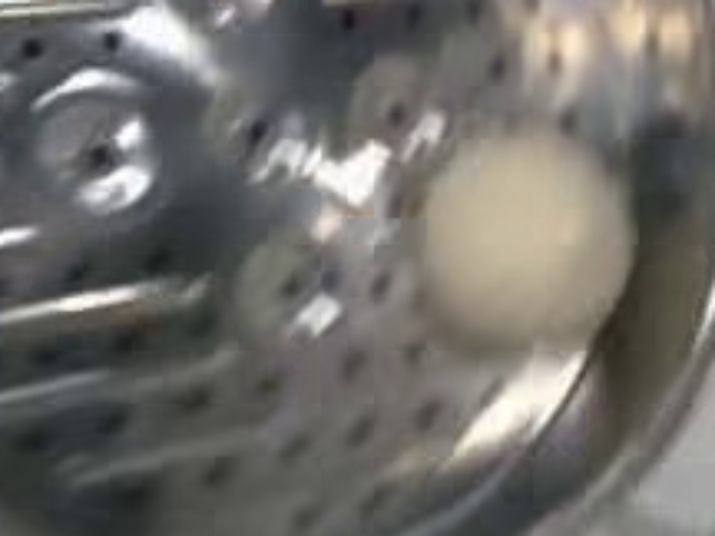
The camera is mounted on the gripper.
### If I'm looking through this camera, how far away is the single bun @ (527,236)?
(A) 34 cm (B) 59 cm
A

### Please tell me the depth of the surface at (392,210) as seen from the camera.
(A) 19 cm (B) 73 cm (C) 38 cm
C

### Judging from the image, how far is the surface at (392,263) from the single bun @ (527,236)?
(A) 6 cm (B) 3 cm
A

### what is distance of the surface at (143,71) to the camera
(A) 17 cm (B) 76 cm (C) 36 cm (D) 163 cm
C

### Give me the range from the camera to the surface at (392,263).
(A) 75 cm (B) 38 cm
B

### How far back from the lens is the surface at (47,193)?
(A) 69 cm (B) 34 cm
B

